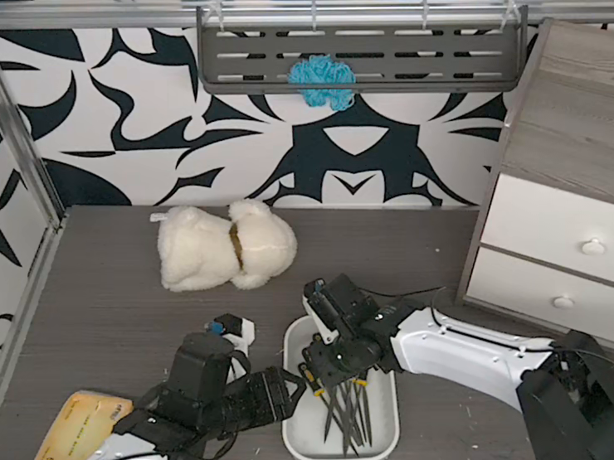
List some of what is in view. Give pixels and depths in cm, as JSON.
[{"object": "white plush toy animal", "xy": [198, 249], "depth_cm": 101.0}, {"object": "teal crumpled cloth", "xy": [314, 69], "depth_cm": 92.3}]
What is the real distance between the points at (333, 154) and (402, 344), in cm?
56.9
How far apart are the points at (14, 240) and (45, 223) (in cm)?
14.8
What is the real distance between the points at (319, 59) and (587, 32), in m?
0.409
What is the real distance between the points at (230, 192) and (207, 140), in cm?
12.3
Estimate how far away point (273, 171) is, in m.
1.205
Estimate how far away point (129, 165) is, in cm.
117.7
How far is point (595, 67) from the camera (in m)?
0.951
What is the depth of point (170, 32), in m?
0.986
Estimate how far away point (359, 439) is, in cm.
92.9
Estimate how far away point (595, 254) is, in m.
0.858
